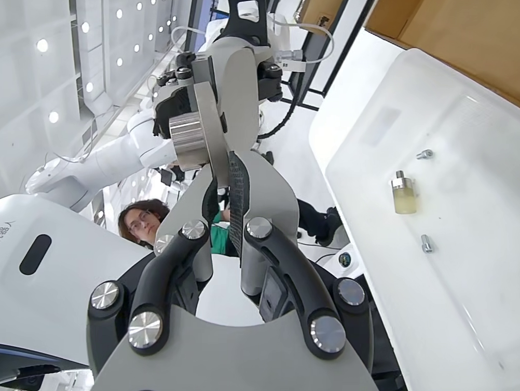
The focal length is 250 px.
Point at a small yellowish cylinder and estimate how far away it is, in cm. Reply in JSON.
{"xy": [403, 197], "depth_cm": 32.0}
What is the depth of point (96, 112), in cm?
473.7
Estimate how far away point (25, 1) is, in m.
3.035
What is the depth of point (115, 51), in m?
4.822
